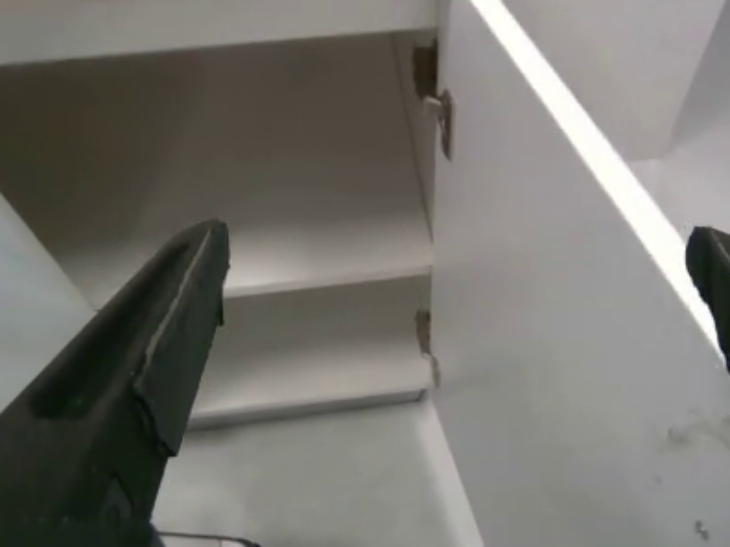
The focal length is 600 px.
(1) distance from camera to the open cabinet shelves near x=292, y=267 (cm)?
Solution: 66.9 cm
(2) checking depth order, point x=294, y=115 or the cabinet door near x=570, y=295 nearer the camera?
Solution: the cabinet door near x=570, y=295
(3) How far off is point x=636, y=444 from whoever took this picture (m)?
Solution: 0.291 m
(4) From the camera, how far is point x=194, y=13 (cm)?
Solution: 37.8 cm
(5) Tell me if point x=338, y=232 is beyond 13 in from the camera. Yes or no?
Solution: yes
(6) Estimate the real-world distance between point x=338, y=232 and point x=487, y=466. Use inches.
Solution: 12.0 in
